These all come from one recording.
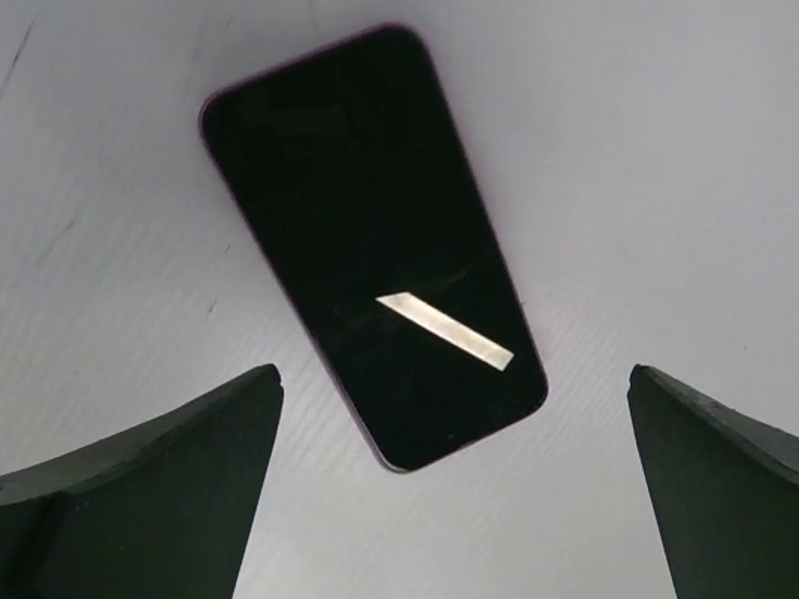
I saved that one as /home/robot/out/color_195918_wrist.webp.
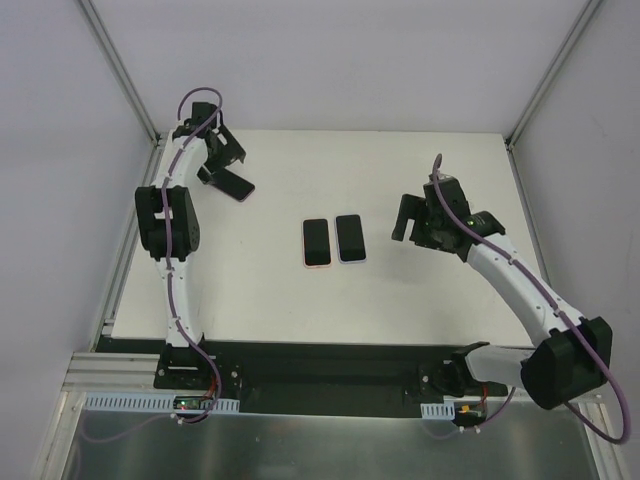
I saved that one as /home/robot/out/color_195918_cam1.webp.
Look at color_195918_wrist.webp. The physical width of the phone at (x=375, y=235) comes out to 68 mm.
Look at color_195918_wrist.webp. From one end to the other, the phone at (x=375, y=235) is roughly 144 mm.
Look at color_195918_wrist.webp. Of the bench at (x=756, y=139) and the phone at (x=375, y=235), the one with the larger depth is the bench.
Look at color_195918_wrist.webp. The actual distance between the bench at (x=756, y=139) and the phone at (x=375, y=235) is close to 146 mm.
